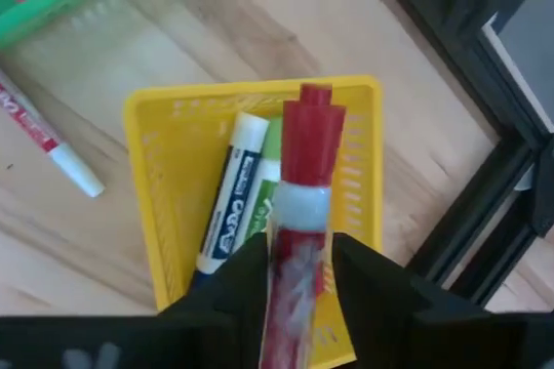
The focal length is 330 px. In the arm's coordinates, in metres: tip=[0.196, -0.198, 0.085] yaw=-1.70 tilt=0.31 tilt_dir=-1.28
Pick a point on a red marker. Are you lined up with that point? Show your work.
Red marker: at (300, 214)
Where the gripper would land: (300, 242)
Offset right in the picture ≈ -0.006 m
Offset up in the picture ≈ 0.015 m
Picture right, in the arm's axes = (cos(yaw), sin(yaw)) = (cos(-1.70), sin(-1.70)) = (-0.129, -0.992)
Picture up, in the arm's axes = (-sin(yaw), cos(yaw)) = (0.992, -0.129)
Move = offset right × picture right + offset up × picture up = -0.006 × (-0.129, -0.992) + 0.015 × (0.992, -0.129) = (0.016, 0.004) m
New position = tip + move = (0.196, -0.198) + (0.016, 0.004) = (0.212, -0.194) m
Distance to move = √(0.016² + 0.004²) = 0.016 m
Lined up (within 0.02 m)? 0.016 < 0.02, so yes
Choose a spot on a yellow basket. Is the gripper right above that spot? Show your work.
Yellow basket: at (160, 144)
Where the gripper would land: (300, 242)
Offset right in the picture ≈ -0.044 m
Offset up in the picture ≈ 0.025 m
Picture right, in the arm's axes = (cos(yaw), sin(yaw)) = (cos(-1.70), sin(-1.70)) = (-0.129, -0.992)
Picture up, in the arm's axes = (-sin(yaw), cos(yaw)) = (0.992, -0.129)
Move = offset right × picture right + offset up × picture up = -0.044 × (-0.129, -0.992) + 0.025 × (0.992, -0.129) = (0.030, 0.040) m
New position = tip + move = (0.196, -0.198) + (0.030, 0.040) = (0.226, -0.158) m
Distance to move = √(0.030² + 0.040²) = 0.050 m
Lined up (within 0.02 m)? 0.050 ≥ 0.02, so no
